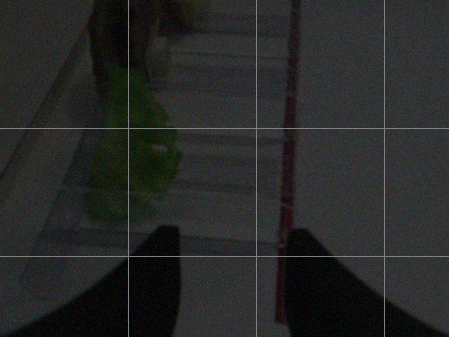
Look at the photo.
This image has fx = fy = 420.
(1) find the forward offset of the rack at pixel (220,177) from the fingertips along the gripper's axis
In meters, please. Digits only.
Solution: 0.220
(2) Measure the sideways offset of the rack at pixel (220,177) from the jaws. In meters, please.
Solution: left 0.014
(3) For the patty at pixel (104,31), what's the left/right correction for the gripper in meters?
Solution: left 0.106
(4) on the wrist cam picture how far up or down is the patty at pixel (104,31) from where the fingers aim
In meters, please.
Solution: up 0.042
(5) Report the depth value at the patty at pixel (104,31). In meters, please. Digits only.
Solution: 0.338
